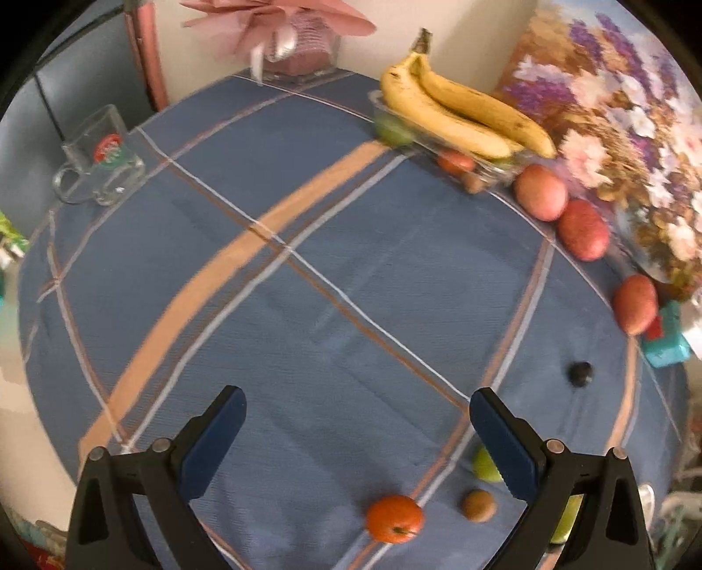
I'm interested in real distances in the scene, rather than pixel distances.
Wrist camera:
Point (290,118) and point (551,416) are 453 mm apart.
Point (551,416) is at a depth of 184 mm.
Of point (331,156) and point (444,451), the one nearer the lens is point (444,451).
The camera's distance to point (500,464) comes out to 72 mm.
